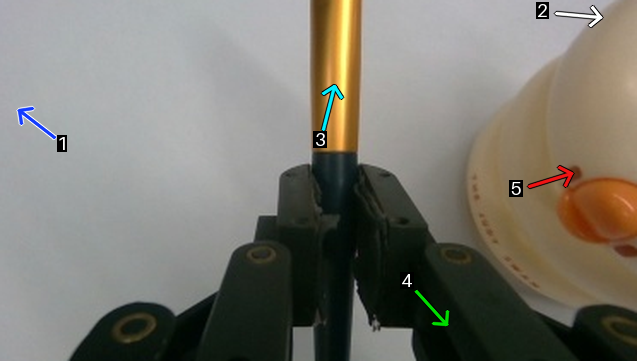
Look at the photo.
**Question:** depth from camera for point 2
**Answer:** about 11 cm

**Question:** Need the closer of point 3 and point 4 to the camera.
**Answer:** point 4

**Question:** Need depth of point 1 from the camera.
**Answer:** about 21 cm

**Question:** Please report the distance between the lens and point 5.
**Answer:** about 10 cm

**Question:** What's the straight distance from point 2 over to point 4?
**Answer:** about 11 cm

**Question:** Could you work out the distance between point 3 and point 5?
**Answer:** about 7 cm

